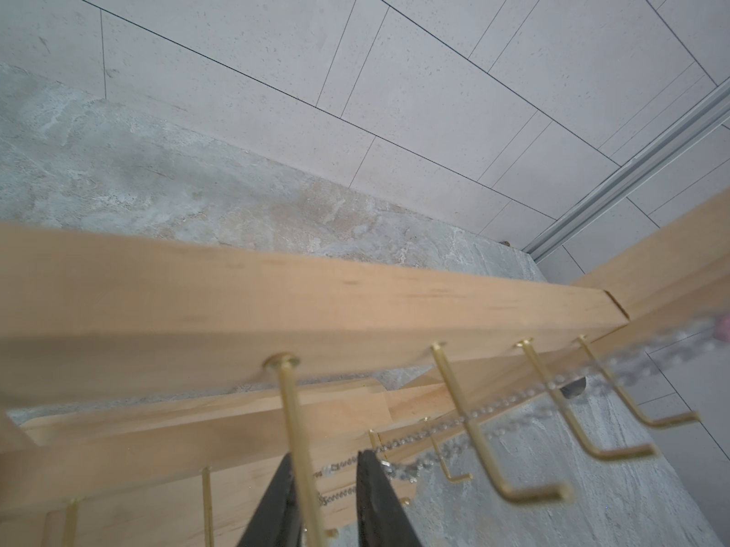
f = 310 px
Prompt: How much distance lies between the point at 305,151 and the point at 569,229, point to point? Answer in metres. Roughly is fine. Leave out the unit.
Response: 0.54

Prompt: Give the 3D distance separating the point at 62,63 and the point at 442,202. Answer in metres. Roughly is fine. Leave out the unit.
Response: 0.52

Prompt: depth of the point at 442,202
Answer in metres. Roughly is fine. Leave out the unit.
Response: 0.56

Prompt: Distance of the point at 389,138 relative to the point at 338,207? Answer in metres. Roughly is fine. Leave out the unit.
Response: 0.14

